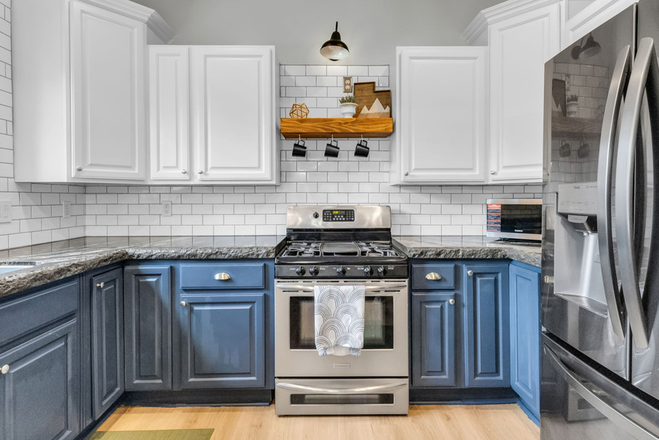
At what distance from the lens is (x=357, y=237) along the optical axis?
2748mm

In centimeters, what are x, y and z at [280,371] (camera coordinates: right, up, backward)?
(-27, -83, -213)

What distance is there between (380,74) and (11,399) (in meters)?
2.71

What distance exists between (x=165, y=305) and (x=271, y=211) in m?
0.99

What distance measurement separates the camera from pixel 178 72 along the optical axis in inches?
96.5

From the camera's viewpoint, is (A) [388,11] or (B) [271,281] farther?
(A) [388,11]

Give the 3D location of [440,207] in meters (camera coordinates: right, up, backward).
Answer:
(0.83, 0.10, -2.86)

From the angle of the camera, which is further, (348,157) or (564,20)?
(348,157)

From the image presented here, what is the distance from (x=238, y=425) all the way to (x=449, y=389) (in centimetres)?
121

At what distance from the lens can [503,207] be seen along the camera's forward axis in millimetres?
2436

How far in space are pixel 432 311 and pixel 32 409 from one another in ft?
6.18

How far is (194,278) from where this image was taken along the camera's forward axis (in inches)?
84.7

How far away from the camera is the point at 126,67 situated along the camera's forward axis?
234 cm

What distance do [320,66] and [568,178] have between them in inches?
82.5

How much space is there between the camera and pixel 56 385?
163 cm

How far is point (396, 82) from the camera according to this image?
2516mm

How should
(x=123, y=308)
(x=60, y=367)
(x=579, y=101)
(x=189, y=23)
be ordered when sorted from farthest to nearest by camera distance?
(x=189, y=23) > (x=123, y=308) > (x=60, y=367) > (x=579, y=101)

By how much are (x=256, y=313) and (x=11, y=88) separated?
6.23 feet

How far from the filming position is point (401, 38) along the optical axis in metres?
2.81

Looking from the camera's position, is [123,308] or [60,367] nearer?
[60,367]

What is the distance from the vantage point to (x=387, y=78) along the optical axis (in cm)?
280

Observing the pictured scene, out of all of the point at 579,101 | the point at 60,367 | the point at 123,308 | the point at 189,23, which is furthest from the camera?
the point at 189,23

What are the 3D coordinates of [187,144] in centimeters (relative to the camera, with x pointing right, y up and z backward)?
(-93, 50, -247)
